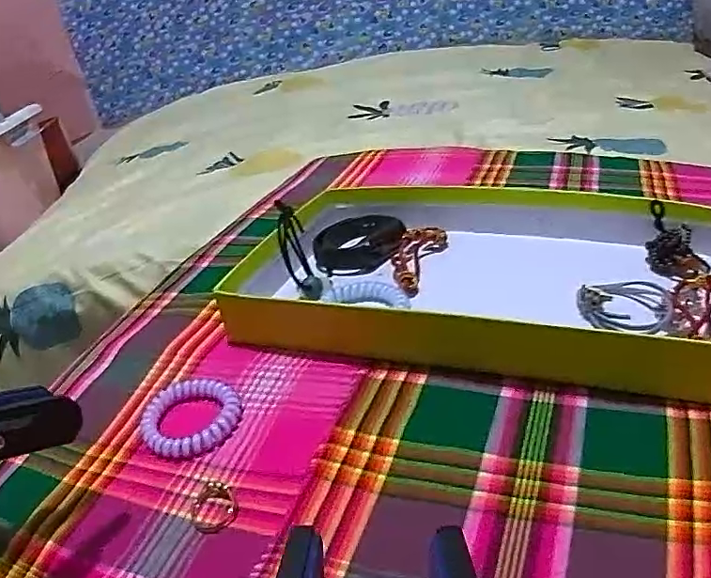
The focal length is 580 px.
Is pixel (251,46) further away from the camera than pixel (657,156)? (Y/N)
Y.

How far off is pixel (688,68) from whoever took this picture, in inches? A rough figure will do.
47 in.

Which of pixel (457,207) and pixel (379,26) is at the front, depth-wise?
Pixel (457,207).

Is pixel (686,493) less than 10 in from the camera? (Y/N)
Y.

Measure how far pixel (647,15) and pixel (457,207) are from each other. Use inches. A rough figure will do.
57 in.

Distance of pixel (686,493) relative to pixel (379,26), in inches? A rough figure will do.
58 in.

